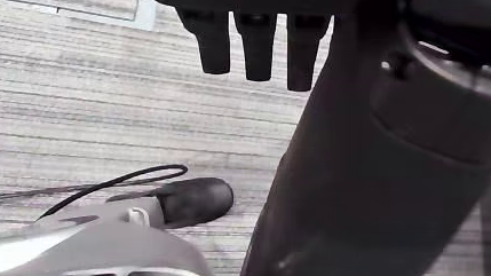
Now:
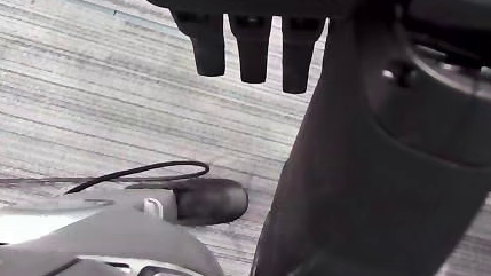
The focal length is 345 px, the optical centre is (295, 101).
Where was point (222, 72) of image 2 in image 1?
on the gripper
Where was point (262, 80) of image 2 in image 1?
on the gripper
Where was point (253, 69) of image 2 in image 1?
on the gripper
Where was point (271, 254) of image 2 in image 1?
on the gripper
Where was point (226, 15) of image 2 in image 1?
on the gripper
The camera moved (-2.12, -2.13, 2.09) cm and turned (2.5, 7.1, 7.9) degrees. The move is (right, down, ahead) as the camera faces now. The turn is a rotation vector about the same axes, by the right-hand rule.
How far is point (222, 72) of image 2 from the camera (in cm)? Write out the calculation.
Same point in image 1: it moves with the camera, so can't triangulate
Depth by eye ≈ 6.6 cm
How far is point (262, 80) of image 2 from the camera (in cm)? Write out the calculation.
Same point in image 1: it moves with the camera, so can't triangulate
Depth by eye ≈ 7.9 cm
